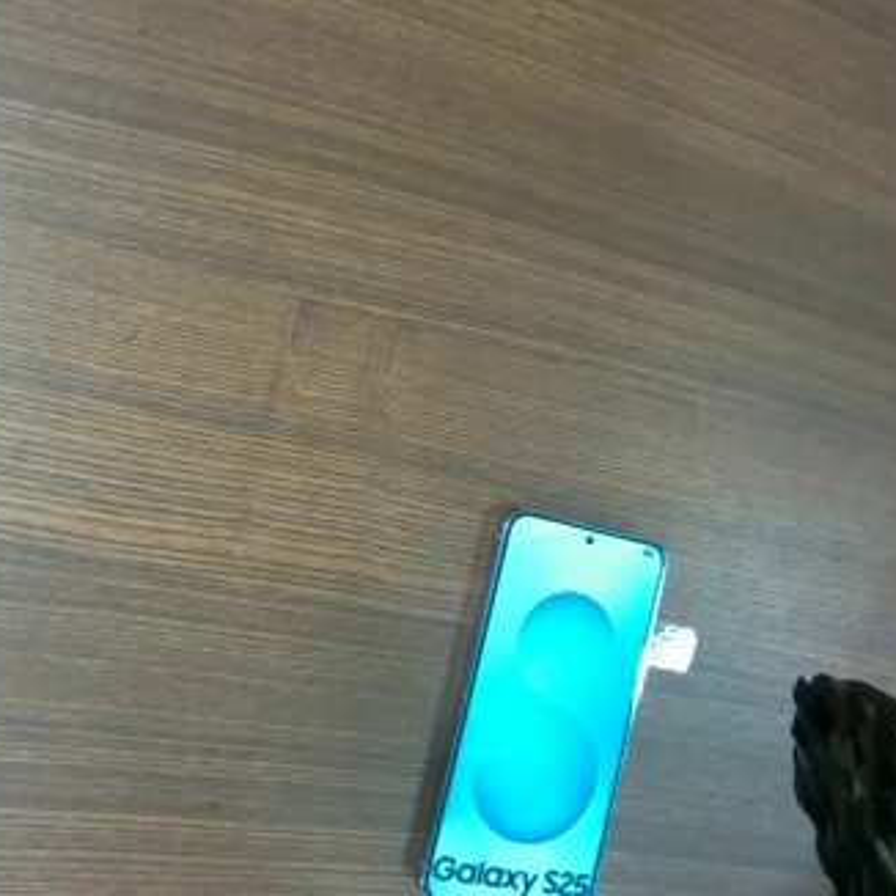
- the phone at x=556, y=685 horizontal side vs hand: right
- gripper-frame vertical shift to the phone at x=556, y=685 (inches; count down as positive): 7
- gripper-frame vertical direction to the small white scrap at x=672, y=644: down
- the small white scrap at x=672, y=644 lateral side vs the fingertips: right
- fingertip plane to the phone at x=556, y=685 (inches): 7
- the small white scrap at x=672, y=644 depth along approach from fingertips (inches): 8
